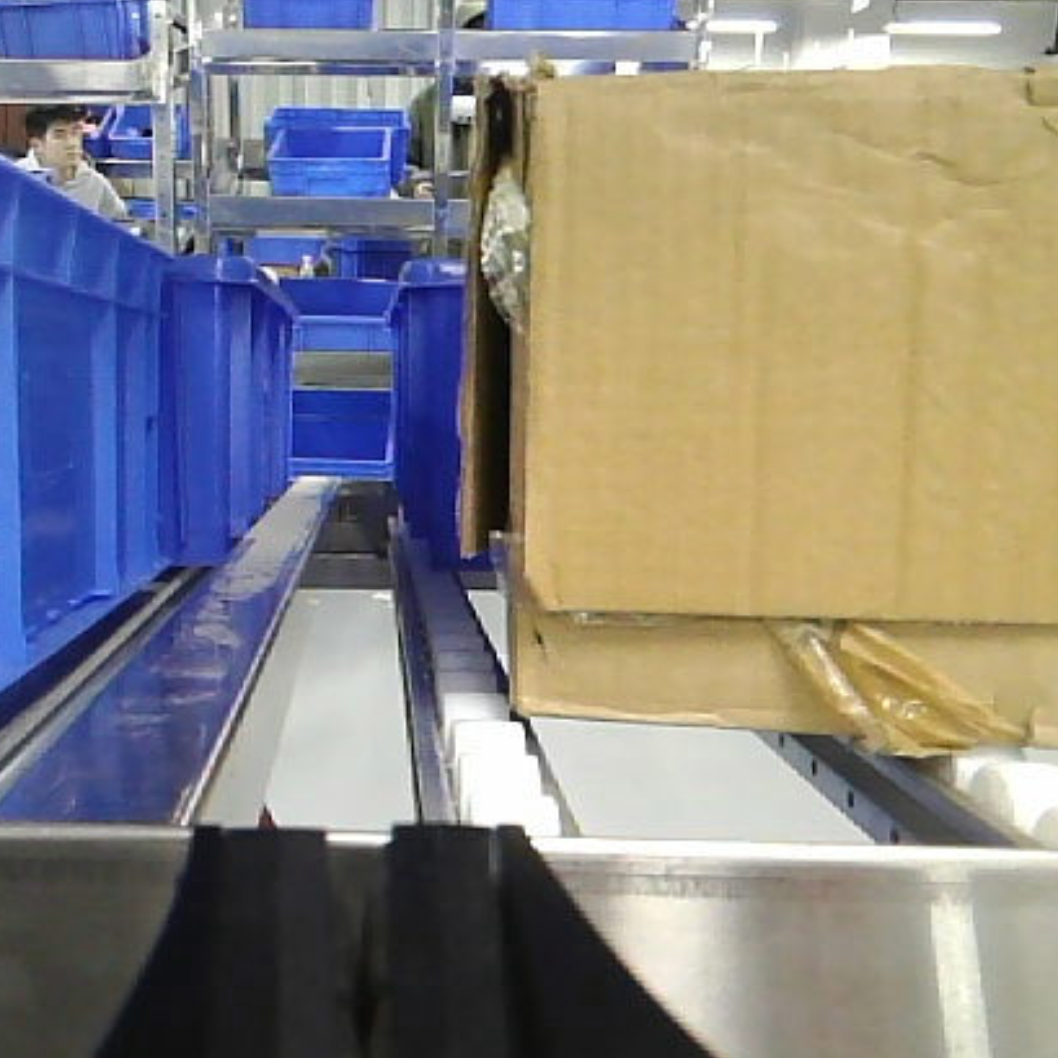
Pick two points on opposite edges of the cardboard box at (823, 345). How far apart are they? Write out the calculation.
Actual span ~ 18.9 cm
Edges: (823, 73), (823, 730)
Apparent span = 730 - 73 = 657 px
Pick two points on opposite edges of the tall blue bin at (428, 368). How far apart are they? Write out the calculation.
Actual span ~ 16.3 cm
Edges: (428, 259), (428, 547)
Apparent span = 547 - 259 = 288 px
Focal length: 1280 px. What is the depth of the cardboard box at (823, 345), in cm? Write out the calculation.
Distance from the camera = focal length * actual span / apparent span = 1280 * 18.9 / 657 = 36.8 cm
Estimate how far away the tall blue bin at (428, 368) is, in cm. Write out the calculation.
Distance from the camera = focal length * actual span / apparent span = 1280 * 16.3 / 288 = 72.4 cm
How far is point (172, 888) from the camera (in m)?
0.211
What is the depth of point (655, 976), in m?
0.223
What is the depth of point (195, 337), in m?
0.690
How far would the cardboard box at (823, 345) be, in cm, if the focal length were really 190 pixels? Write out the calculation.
Distance from the camera = focal length * actual span / apparent span = 190 * 18.9 / 657 = 5.5 cm
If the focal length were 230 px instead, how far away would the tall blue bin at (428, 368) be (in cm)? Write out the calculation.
Distance from the camera = focal length * actual span / apparent span = 230 * 16.3 / 288 = 13.0 cm
